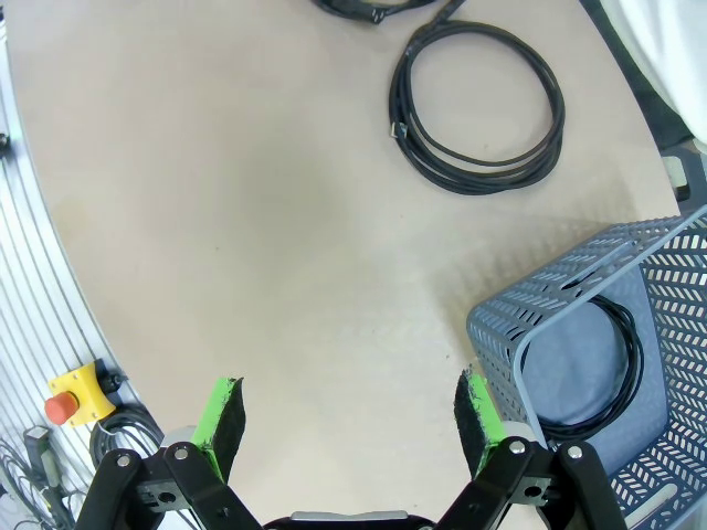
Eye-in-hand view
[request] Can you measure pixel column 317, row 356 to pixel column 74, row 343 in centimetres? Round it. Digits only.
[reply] 40
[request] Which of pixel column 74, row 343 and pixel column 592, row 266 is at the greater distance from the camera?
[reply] pixel column 74, row 343
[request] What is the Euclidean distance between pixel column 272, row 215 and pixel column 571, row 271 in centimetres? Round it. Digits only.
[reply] 25
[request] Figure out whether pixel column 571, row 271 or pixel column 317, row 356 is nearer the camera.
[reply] pixel column 571, row 271
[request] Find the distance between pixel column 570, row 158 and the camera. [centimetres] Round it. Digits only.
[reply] 33
